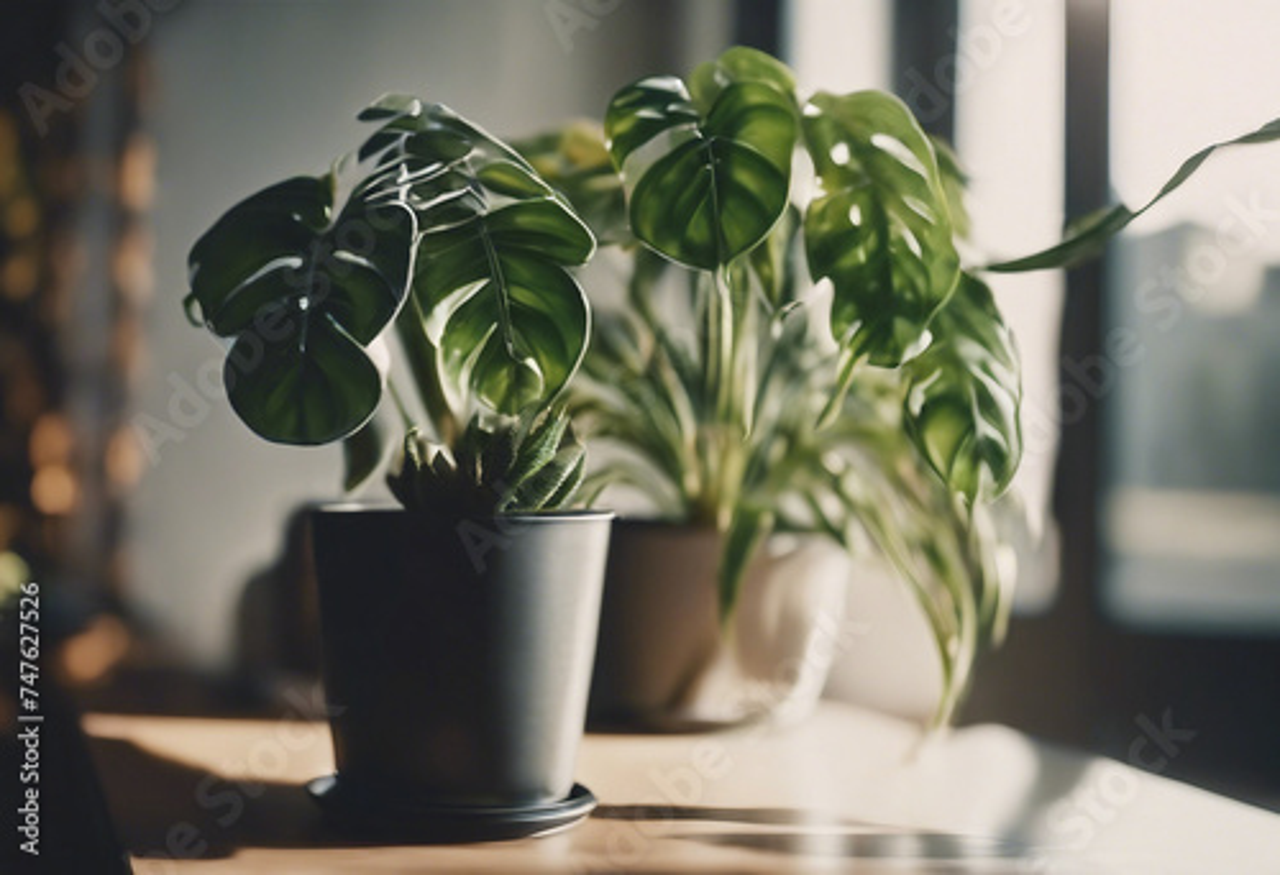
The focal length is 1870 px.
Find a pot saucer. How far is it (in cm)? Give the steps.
Location: (441, 817)
Endpoints: (308, 794), (587, 814)
Size in the image = √((587 - 308)² + (814 - 794)²) = 280 px
Actual size ≈ 12.9 cm
Distance from the camera = focal length × actual size / size in the image = 1870 × 12.9 / 280 = 86.2 cm
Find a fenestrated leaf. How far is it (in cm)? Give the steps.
Location: (492, 262)
Endpoints: (439, 106), (541, 400)
Size in the image = √((541 - 439)² + (400 - 106)²) = 311 px
Actual size ≈ 14.1 cm
Distance from the camera = focal length × actual size / size in the image = 1870 × 14.1 / 311 = 84.8 cm
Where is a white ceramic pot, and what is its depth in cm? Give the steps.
Location: (705, 651)
Endpoints: (597, 651), (843, 607)
Size in the image = √((843 - 597)² + (651 - 607)²) = 250 px
Actual size ≈ 15.6 cm
Distance from the camera = focal length × actual size / size in the image = 1870 × 15.6 / 250 = 116.7 cm
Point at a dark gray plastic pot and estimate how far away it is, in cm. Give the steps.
Location: (459, 651)
Endpoints: (446, 523), (472, 804)
Size in the image = √((472 - 446)² + (804 - 523)²) = 282 px
Actual size ≈ 13.0 cm
Distance from the camera = focal length × actual size / size in the image = 1870 × 13.0 / 282 = 86.2 cm
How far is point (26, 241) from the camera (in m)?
1.415
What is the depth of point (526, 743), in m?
0.862
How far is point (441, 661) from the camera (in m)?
0.850
